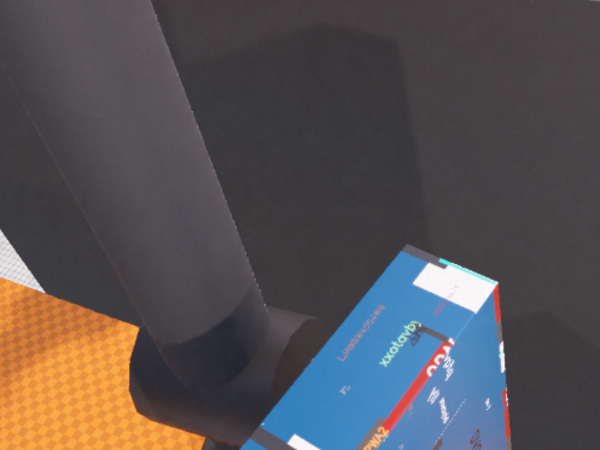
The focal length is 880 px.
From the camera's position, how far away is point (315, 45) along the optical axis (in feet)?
3.029

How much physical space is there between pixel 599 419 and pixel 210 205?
89.7cm

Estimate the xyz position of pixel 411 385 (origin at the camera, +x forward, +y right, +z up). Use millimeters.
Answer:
(423, 54, -78)

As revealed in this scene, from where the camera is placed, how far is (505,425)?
0.555m

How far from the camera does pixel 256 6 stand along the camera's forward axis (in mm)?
924

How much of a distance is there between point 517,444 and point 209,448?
788mm

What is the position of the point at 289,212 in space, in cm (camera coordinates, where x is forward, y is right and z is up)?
(119.3, -1.5, 1.6)

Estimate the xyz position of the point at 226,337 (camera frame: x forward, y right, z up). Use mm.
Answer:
(538, -45, -69)

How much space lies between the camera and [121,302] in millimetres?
1742

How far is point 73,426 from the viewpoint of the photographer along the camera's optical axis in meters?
0.811

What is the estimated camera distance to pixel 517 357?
46.56 inches

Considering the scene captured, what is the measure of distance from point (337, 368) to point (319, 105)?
23.32 inches

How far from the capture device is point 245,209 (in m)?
1.242

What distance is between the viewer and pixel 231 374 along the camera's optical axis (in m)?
0.561

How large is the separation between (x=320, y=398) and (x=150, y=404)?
209 mm

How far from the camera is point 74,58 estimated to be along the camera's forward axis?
0.385 m
